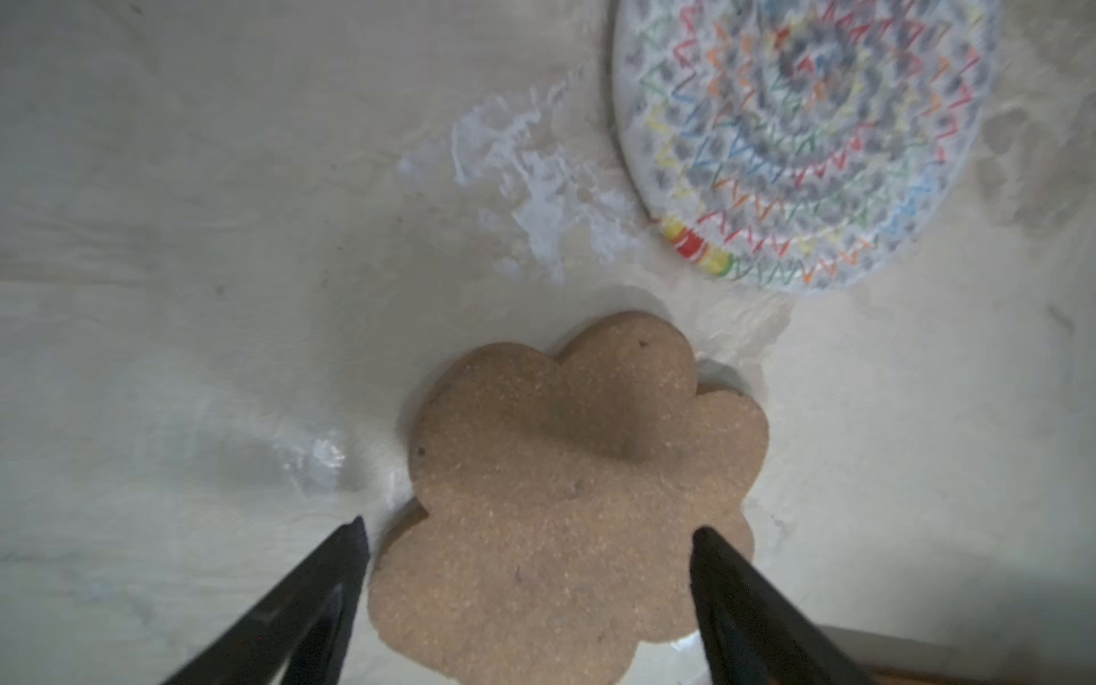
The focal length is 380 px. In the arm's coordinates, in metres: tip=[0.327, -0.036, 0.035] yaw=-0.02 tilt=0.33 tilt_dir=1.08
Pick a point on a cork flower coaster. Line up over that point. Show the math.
Cork flower coaster: pixel (576, 460)
Going straight down, the gripper lands at: (513, 508)
Gap right in the image ≈ 0.018 m
Gap up in the image ≈ 0.013 m
Image right, in the arm's axes = (cos(yaw), sin(yaw)) = (cos(-0.02), sin(-0.02)) = (1.000, -0.020)
Image up, in the arm's axes = (-sin(yaw), cos(yaw)) = (0.020, 1.000)
Move = gap right × image right + gap up × image up = 0.018 × (1.000, -0.020) + 0.013 × (0.020, 1.000) = (0.018, 0.013) m
New position = tip + move = (0.327, -0.036) + (0.018, 0.013) = (0.345, -0.023) m
Distance to move = √(0.018² + 0.013²) = 0.022 m
Lined up before the move (within 0.02 m)? 0.022 ≥ 0.02, so no
